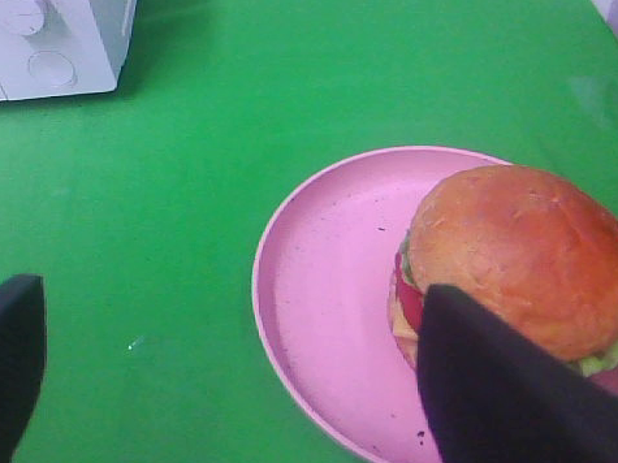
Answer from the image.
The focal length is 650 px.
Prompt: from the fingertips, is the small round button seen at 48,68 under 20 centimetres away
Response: no

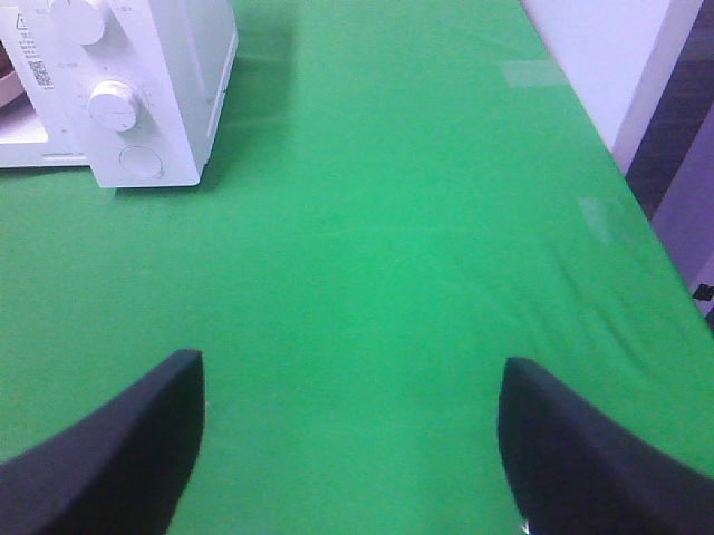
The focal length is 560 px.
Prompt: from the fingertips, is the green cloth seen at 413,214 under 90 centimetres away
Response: yes

